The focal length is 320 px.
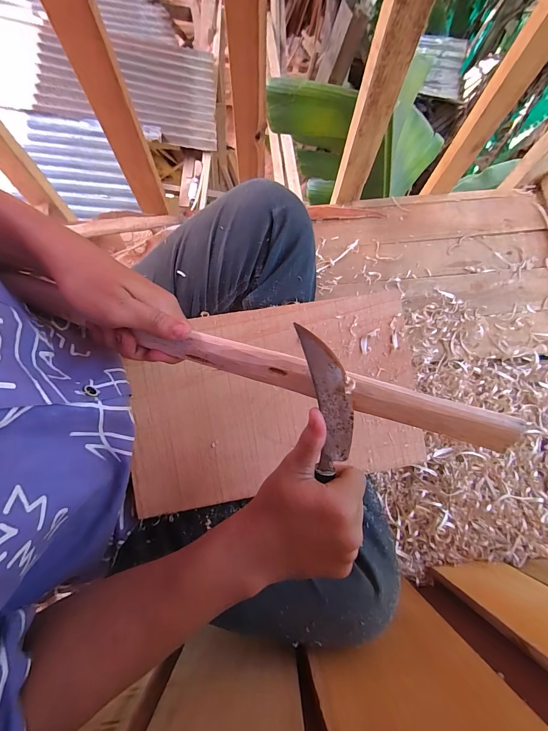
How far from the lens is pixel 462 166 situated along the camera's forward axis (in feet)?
2.10

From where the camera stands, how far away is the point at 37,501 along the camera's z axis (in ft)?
0.72

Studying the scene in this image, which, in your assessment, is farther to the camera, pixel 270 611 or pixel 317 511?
pixel 270 611

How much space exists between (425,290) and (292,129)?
600mm

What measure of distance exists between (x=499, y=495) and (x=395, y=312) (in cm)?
39.6

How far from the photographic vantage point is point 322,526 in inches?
8.58

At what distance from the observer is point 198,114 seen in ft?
6.14

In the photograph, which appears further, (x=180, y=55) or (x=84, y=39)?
(x=180, y=55)

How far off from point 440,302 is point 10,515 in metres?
0.70

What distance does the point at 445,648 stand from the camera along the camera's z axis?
0.33 metres

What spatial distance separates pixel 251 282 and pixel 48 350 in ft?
0.67

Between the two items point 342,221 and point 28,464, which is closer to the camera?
point 28,464

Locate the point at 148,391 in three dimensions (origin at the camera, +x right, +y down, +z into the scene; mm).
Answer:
(-135, 28, 346)

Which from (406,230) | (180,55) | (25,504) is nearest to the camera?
(25,504)

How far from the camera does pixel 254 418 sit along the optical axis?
0.36 metres

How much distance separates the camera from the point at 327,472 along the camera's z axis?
24.6 cm

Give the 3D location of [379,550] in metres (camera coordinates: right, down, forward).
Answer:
(0.110, 0.192, 0.336)

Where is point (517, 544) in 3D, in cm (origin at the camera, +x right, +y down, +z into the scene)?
(38.2, 28.1, 50.6)

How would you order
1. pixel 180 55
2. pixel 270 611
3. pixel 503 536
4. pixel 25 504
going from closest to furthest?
pixel 25 504
pixel 270 611
pixel 503 536
pixel 180 55

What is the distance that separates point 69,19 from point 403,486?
0.78 m

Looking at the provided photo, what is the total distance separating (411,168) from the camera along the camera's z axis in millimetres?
1194

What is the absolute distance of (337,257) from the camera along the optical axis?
67.5 centimetres

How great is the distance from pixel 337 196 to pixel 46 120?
6.127 ft
